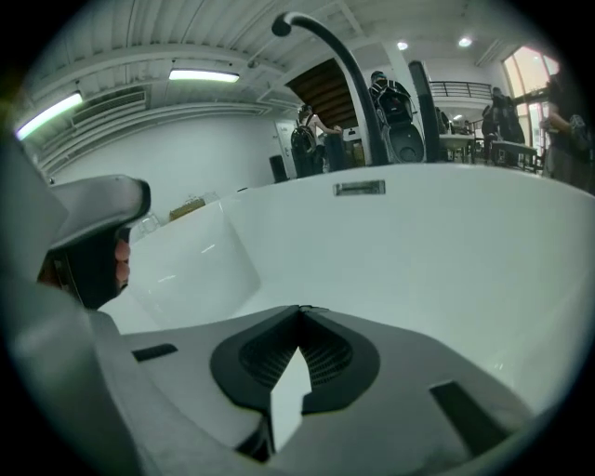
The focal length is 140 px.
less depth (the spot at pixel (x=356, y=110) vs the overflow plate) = The overflow plate.
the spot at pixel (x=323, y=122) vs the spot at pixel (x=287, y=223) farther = The spot at pixel (x=323, y=122).
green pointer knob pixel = Not visible.
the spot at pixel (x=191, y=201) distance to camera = 2.47 m.
